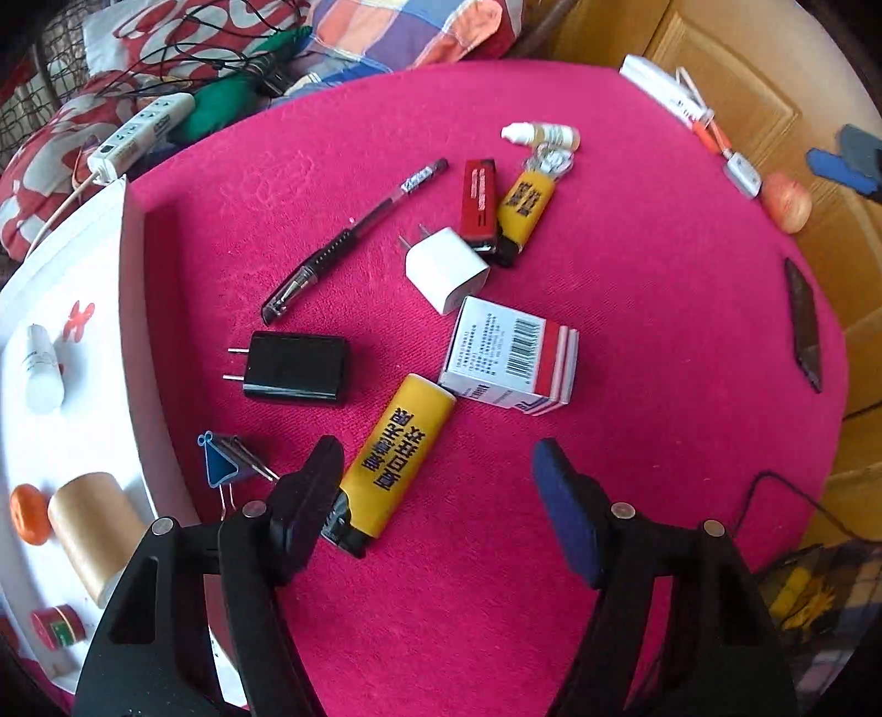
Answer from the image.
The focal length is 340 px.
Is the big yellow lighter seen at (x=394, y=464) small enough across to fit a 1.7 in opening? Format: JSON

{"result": true}

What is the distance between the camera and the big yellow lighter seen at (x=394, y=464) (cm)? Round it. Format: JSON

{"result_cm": 13}

